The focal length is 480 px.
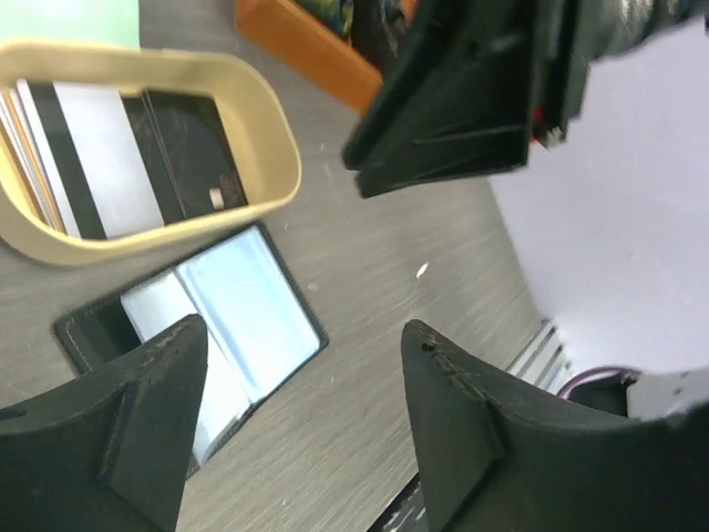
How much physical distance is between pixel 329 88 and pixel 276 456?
327mm

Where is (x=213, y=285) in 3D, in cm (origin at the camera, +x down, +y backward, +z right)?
(1.2, -28.7, -8.7)

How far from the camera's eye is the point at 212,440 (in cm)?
25.2

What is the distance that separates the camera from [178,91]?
0.30 m

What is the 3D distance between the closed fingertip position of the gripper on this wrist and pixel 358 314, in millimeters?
253

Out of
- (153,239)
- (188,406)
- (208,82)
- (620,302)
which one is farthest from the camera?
(620,302)

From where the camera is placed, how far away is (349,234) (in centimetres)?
42.1

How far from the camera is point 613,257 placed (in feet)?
2.25

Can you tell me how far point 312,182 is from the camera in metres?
0.40

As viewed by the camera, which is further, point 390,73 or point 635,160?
point 635,160

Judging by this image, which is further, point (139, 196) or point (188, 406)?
point (139, 196)

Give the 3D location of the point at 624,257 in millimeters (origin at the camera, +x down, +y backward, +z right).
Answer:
(-11, -680, 363)

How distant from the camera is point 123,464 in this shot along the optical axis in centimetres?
8.0

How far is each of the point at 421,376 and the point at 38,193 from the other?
0.20 meters

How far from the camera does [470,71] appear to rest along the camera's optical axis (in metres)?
0.20

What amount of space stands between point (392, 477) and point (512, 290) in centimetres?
37.3

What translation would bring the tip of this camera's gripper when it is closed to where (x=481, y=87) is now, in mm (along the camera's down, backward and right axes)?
(-96, -63, 71)

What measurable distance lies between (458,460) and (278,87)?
14.57 inches

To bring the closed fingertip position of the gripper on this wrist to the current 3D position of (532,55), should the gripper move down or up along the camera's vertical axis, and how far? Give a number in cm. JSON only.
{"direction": "up", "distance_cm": 10.1}

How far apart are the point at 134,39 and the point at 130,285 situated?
6.47 inches

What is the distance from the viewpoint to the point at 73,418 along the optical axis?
0.222 ft

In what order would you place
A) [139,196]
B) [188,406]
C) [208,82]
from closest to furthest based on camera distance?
[188,406]
[139,196]
[208,82]

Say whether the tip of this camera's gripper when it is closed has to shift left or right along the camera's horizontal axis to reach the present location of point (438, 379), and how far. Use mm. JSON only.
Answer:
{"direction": "right", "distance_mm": 35}

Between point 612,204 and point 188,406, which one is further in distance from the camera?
point 612,204

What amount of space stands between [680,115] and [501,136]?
0.51 meters

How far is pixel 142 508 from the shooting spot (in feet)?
0.29

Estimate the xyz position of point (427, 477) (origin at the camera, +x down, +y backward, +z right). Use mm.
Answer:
(52, -119, 18)
